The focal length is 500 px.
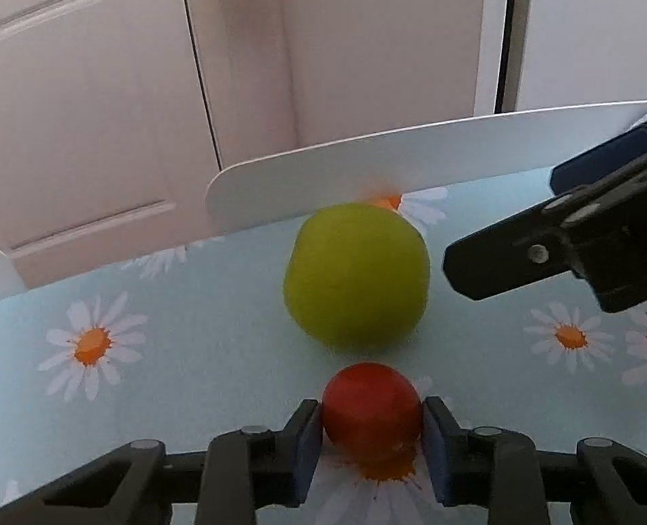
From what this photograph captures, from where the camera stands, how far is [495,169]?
25.7 centimetres

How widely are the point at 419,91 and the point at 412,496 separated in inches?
13.77

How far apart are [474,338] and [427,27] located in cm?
27.2

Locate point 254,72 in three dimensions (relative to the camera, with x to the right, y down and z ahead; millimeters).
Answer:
(-158, -422, 1057)

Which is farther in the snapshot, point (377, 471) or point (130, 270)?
point (130, 270)

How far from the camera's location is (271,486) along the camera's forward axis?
101 mm

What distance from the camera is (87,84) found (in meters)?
0.957

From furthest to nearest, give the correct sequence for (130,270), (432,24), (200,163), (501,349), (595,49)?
(200,163) > (432,24) > (595,49) > (130,270) > (501,349)

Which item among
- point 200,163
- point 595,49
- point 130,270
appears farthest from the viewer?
point 200,163

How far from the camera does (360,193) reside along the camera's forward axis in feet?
0.810

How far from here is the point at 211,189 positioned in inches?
8.89

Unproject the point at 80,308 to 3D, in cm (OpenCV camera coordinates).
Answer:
(-11.6, 2.0, 21.8)

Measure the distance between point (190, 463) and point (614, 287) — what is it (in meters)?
0.099

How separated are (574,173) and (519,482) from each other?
0.136 m

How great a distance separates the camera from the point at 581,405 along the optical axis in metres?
0.162

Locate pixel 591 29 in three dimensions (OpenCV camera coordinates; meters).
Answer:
(0.185, -0.170, 0.293)

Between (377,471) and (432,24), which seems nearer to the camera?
(377,471)

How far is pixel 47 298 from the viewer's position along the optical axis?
8.80 inches

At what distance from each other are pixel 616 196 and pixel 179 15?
1036 millimetres

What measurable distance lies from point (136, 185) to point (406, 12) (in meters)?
0.936

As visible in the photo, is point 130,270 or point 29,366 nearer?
point 29,366

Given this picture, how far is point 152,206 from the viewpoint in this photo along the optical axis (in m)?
1.213

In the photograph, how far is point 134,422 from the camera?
0.175 metres
